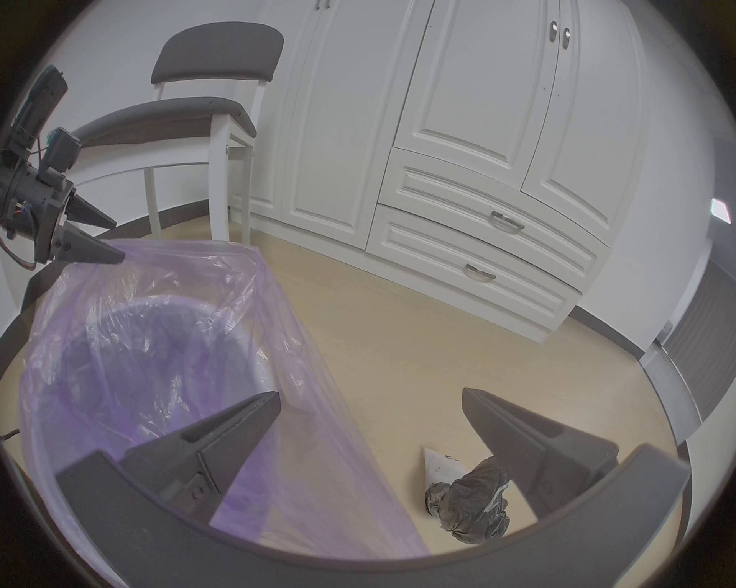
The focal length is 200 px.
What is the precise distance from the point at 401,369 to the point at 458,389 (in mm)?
146

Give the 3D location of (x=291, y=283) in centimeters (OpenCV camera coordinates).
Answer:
(-24.3, -3.6, 60.4)

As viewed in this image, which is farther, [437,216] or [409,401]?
[437,216]

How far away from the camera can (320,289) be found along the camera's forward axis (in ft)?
1.999

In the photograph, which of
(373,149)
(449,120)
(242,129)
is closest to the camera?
(242,129)

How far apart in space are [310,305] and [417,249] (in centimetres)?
38.8

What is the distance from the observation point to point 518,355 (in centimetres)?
55.7

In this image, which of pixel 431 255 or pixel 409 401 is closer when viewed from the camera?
pixel 409 401

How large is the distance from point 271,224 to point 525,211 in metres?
0.964

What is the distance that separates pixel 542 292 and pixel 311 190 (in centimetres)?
89.7

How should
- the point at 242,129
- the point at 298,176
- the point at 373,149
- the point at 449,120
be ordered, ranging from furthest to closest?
the point at 298,176 → the point at 373,149 → the point at 449,120 → the point at 242,129

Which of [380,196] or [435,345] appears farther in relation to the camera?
[380,196]

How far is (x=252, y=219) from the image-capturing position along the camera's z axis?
84.2cm

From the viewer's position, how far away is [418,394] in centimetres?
38.5

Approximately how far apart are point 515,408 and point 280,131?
93.8 cm

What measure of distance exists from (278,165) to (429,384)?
0.904 m

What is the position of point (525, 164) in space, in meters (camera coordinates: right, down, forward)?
(0.442, -0.365, 0.402)

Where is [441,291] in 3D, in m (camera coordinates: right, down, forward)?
(0.266, -0.009, 0.697)

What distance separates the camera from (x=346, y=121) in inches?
20.06

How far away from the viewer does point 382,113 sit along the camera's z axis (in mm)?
468

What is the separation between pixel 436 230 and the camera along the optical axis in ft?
1.942

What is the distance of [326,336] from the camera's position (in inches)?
18.28

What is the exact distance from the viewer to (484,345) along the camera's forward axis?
0.562 metres
